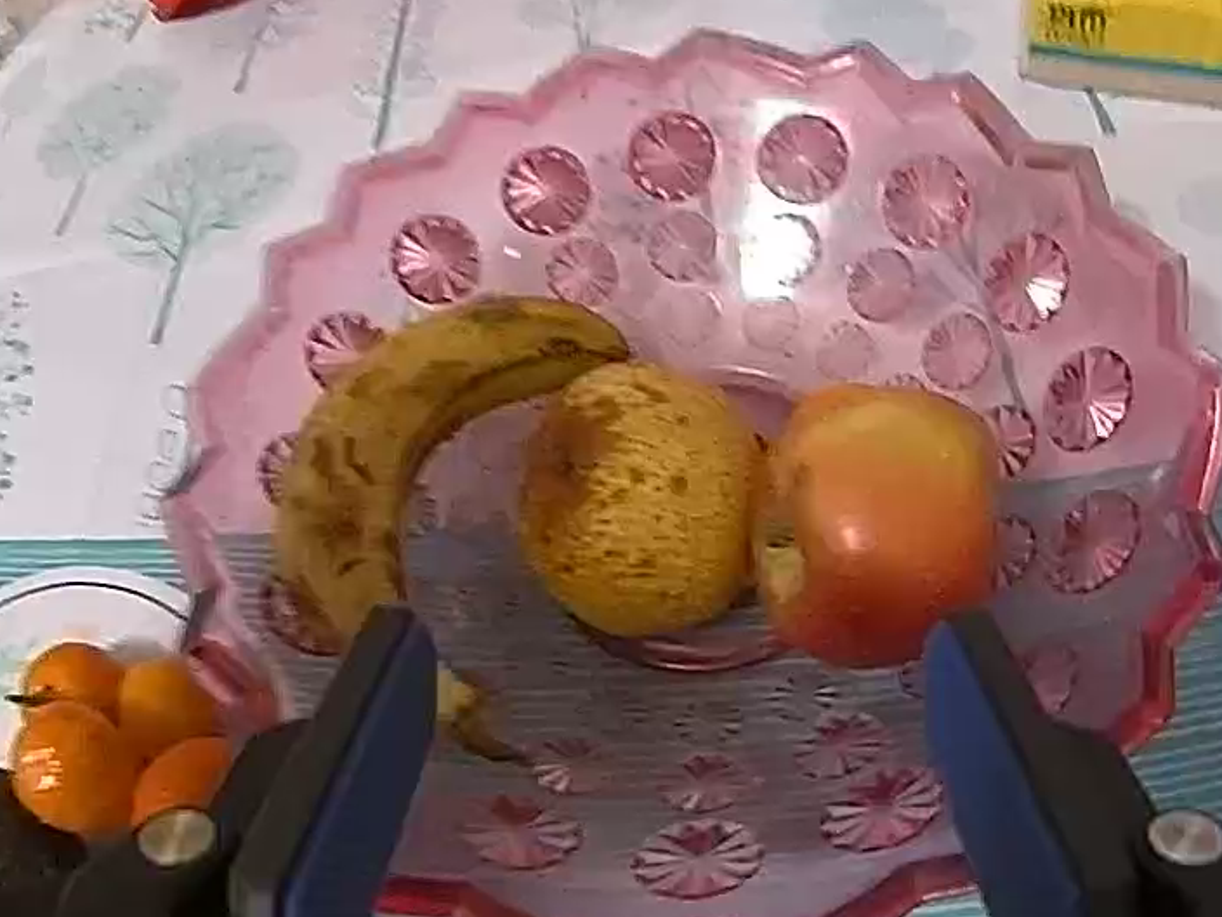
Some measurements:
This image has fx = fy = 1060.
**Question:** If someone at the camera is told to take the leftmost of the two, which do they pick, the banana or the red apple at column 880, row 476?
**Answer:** The banana.

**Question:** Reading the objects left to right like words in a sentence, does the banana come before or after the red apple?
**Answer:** Before.

